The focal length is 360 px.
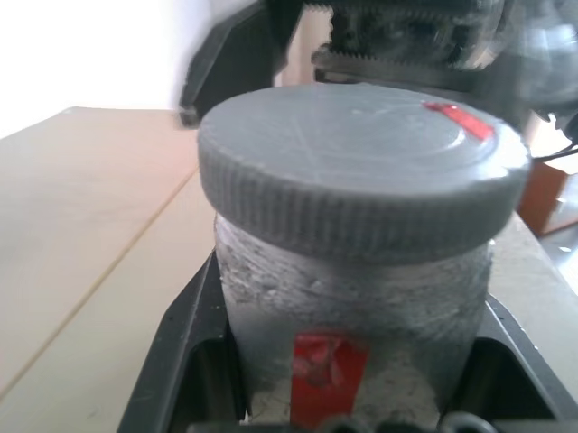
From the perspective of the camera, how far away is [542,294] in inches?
10.83

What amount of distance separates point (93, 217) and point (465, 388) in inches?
15.92

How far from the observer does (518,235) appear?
0.338 meters

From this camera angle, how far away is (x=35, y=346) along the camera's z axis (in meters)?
0.244

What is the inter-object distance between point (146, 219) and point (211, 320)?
34.7 centimetres

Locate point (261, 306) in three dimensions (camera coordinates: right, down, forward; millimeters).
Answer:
(-4, 14, 55)

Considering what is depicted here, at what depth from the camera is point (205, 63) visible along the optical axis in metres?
0.082

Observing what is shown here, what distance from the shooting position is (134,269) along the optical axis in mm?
313

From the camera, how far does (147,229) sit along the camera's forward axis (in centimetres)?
36.7

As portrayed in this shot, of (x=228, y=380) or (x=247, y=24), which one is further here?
(x=247, y=24)

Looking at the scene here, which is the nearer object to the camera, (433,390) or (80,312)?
(433,390)

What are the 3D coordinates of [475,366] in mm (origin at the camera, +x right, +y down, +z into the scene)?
(34, 27, 64)

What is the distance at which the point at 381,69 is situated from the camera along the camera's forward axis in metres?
0.103

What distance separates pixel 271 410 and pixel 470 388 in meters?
0.037

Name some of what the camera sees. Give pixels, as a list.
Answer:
- grey lid (361, 162)
- red label (330, 365)

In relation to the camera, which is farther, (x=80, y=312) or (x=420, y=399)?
(x=80, y=312)

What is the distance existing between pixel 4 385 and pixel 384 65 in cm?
28.0

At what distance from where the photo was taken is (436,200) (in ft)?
0.158
